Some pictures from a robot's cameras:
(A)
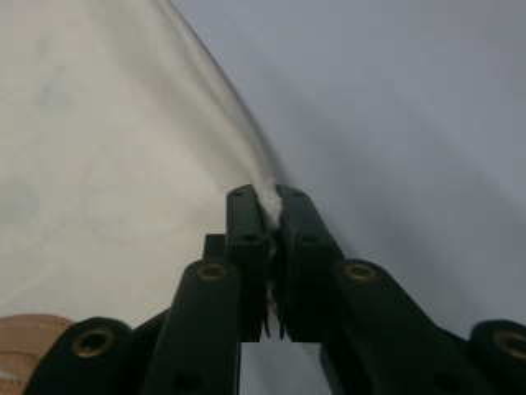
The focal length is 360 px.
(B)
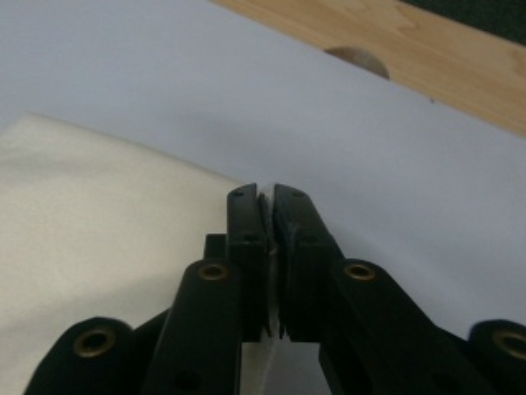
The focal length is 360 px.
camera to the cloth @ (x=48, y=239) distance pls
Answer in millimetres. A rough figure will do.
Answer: Around 143 millimeters.
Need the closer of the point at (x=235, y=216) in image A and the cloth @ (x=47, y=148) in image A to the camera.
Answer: The point at (x=235, y=216) in image A.
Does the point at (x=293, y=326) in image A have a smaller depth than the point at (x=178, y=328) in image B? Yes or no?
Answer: No.
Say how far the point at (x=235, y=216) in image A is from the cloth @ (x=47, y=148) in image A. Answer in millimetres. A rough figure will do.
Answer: Around 115 millimeters.
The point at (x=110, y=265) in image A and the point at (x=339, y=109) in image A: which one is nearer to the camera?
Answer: The point at (x=110, y=265) in image A.
